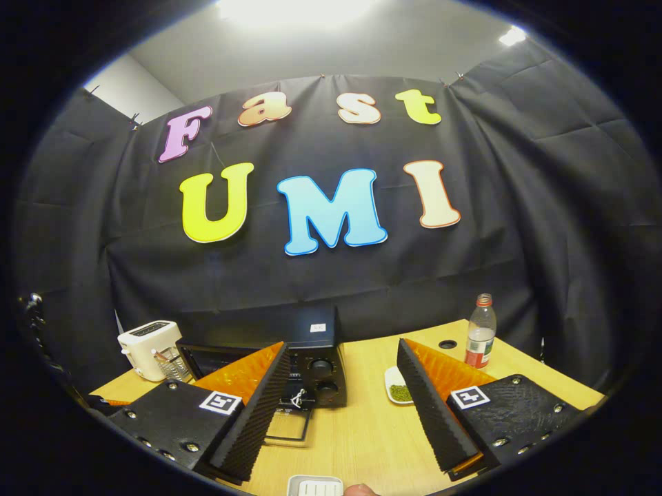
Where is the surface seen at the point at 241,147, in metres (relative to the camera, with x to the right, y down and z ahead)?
(-0.356, -0.450, 0.738)

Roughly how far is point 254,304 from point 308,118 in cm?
83.1

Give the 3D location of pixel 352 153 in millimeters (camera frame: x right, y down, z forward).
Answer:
(76, -389, 733)

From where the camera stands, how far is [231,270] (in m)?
0.722

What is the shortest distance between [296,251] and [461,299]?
0.605m

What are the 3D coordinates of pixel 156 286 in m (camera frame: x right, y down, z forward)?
(-0.744, 0.178, 0.716)

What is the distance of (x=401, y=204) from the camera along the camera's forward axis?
713 millimetres

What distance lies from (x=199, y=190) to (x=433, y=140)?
95.4 cm

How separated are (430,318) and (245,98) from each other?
1.303 metres

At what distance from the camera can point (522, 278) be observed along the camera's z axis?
2.071ft

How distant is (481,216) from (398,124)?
1.742 feet

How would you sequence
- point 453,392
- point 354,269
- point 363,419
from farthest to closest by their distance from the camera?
1. point 354,269
2. point 363,419
3. point 453,392

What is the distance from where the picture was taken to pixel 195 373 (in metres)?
0.316

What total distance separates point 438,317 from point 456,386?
2.301ft

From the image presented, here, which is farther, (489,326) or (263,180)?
(263,180)

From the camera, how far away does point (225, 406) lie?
5.7cm

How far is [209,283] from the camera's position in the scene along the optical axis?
0.722 metres

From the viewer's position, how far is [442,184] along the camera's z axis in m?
0.714

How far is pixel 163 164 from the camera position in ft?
2.367

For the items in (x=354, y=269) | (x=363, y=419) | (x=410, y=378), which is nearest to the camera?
(x=410, y=378)

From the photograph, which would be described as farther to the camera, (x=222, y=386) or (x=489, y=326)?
(x=489, y=326)

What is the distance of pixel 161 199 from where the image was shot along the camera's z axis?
2.365 feet

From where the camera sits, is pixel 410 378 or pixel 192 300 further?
pixel 192 300
